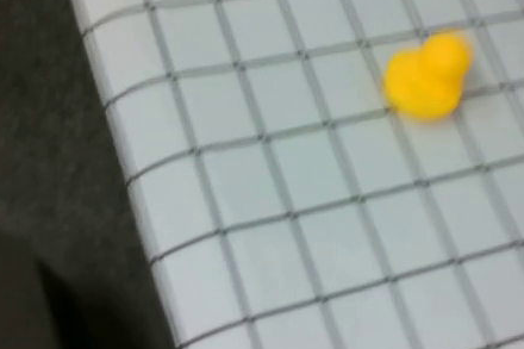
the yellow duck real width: 1.7 inches.
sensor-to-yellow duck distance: 16.4 inches.
